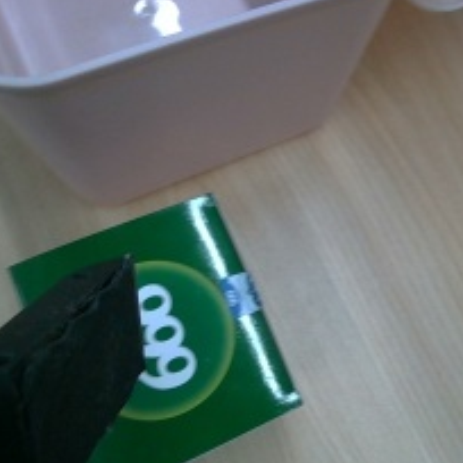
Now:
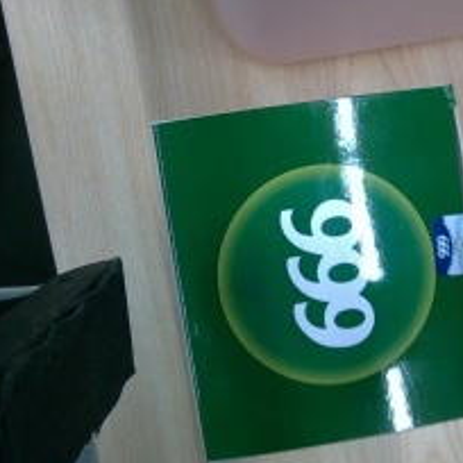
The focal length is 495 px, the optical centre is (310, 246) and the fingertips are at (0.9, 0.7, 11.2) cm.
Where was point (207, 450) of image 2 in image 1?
out of view
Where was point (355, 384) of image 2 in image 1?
[192, 411]
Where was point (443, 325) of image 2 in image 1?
[247, 353]
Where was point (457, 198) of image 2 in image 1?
[236, 263]
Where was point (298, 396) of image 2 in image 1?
[152, 432]
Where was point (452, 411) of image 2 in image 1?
[271, 412]
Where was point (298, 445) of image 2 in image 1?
out of view
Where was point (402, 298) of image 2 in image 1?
[212, 340]
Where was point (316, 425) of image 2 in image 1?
[170, 451]
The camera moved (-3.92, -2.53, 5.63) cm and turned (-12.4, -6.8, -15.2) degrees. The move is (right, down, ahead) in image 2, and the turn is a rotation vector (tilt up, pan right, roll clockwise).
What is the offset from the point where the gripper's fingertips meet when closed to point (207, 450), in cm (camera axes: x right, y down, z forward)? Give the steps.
In image 1: out of view, so can't triangulate
Depth by eye ≈ 12.5 cm
Right of the camera = (x − centre x) × depth ÷ focal length = (207 − 310) × 12.5 ÷ 495 = -2.6 cm
Down from the camera = (y − centre y) × depth ÷ focal length = (450 − 246) × 12.5 ÷ 495 = 5.2 cm
From the fingertips = (right, down, depth) − fingertips = (-2.6, 5.2, 12.5) − (0.9, 0.7, 11.2) = (-3.5, 4.5, 1.3) cm
Would the fingertips close on that exact spot? no
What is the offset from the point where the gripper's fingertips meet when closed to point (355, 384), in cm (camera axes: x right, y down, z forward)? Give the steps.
In image 1: (192, 411)
Lens distortion: small
With the camera's turn undone = (192, 411) rotated by (12.4, 6.8, 15.2) degrees = (233, 271)
Parallax in x = 233 − 355 = -122 px
Pixels from centre = 233 − 310 = -77 px
Depth = (focal length × move right − pixels from centre × move ahead) ÷ parallax = (495 × (-3.92) − (-77) × 5.63) ÷ (-122) = (-1940.4 − (-433.51)) ÷ (-122) = -1506.89 ÷ (-122) = 12.4 cm
Right of the camera = (x − centre x) × depth ÷ focal length = (355 − 310) × 12.4 ÷ 495 = 1.1 cm
Down from the camera = (y − centre y) × depth ÷ focal length = (384 − 246) × 12.4 ÷ 495 = 3.5 cm
From the fingertips = (right, down, depth) − fingertips = (1.1, 3.5, 12.4) − (0.9, 0.7, 11.2) = (0.2, 2.8, 1.2) cm
Would the fingertips close on that exact spot? no
